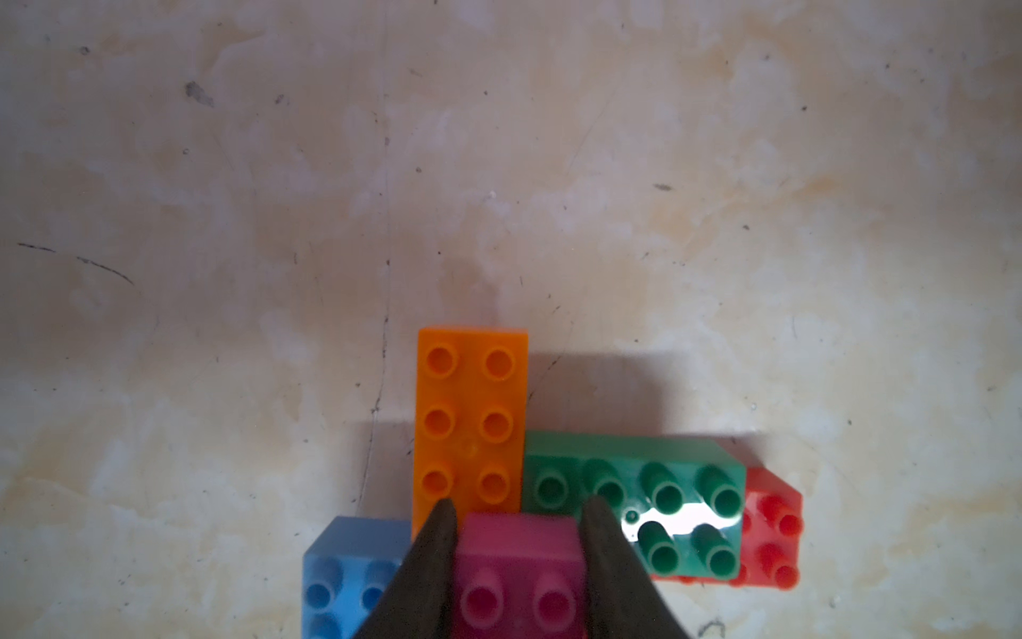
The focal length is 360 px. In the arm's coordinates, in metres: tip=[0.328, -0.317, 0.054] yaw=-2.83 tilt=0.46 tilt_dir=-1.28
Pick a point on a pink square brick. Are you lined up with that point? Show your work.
Pink square brick: pixel (519, 560)
Spot straight below the gripper: (515, 518)
Error right in the image ~ 0.000 m
Error up in the image ~ 0.000 m
Image right, in the arm's axes = (cos(yaw), sin(yaw)) = (cos(-2.83), sin(-2.83)) = (-0.952, -0.307)
Image up, in the arm's axes = (-sin(yaw), cos(yaw)) = (0.307, -0.952)
Move = error right * image right + error up * image up = 0.000 * (-0.952, -0.307) + 0.000 * (0.307, -0.952) = (0.000, 0.000) m
Target = tip + move = (0.328, -0.317) + (0.000, 0.000) = (0.328, -0.317) m
Distance to move = sqrt(0.000**2 + 0.000**2) = 0.000 m
Lined up (within 0.02 m)? 0.000 < 0.02, so yes
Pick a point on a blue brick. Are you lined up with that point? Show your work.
Blue brick: pixel (353, 560)
Spot straight below the gripper: (515, 518)
Error right in the image ~ -0.049 m
Error up in the image ~ -0.018 m
Image right, in the arm's axes = (cos(yaw), sin(yaw)) = (cos(-2.83), sin(-2.83)) = (-0.952, -0.307)
Image up, in the arm's axes = (-sin(yaw), cos(yaw)) = (0.307, -0.952)
Move = error right * image right + error up * image up = -0.049 * (-0.952, -0.307) + (-0.018) * (0.307, -0.952) = (0.041, 0.032) m
Target = tip + move = (0.328, -0.317) + (0.041, 0.032) = (0.369, -0.285) m
Distance to move = sqrt(0.041**2 + 0.032**2) = 0.052 m
Lined up (within 0.02 m)? 0.052 >= 0.02, so no
